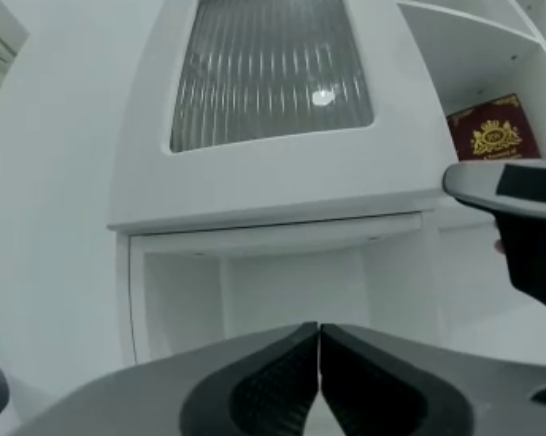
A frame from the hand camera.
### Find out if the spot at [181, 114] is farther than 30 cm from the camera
No.

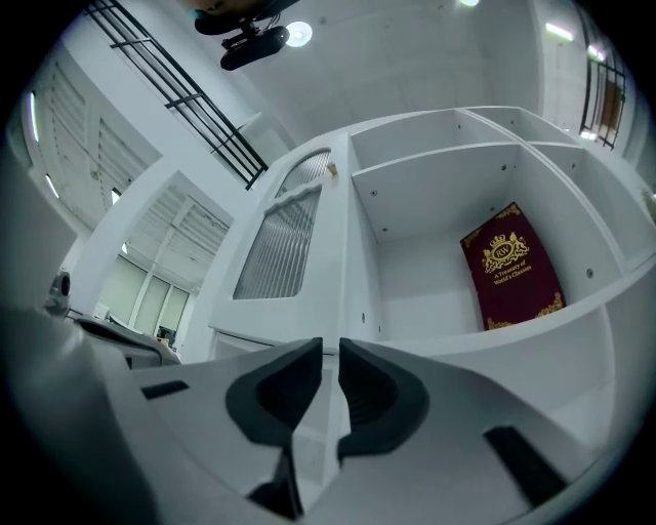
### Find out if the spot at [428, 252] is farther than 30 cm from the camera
Yes.

